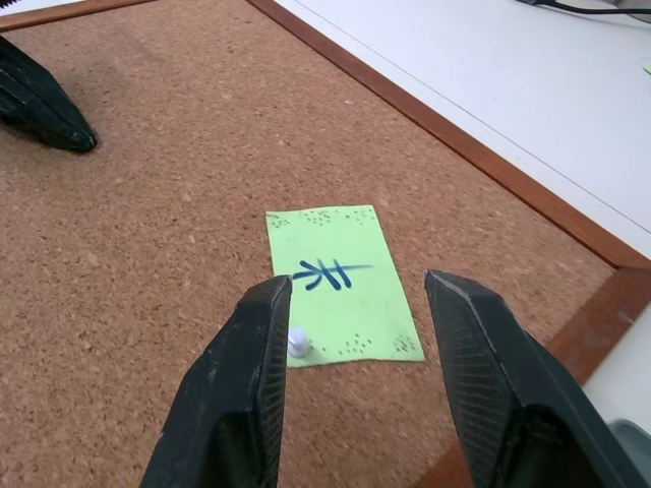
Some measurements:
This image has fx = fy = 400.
### Is there a pale pushpin in this image? Answer yes or no.
yes

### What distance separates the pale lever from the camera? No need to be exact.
I can't answer that: there isn't a pale lever in the photo.

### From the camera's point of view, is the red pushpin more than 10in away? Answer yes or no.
I don't see the red pushpin anywhere in the frame.

